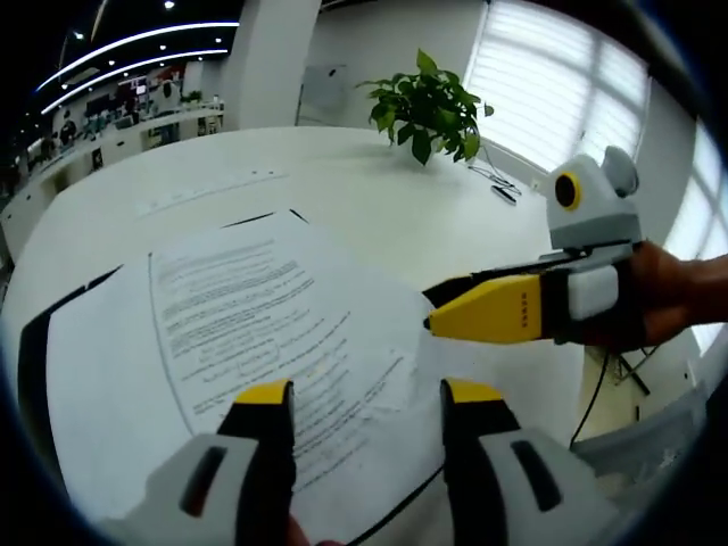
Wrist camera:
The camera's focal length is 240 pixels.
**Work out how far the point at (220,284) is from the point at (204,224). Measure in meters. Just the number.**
0.128

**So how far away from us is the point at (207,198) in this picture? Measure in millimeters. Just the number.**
301

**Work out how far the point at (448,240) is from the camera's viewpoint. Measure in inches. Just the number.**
13.7

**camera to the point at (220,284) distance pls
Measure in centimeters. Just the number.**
18.1

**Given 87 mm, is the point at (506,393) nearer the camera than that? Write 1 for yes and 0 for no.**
0

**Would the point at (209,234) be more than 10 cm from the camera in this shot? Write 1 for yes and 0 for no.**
1

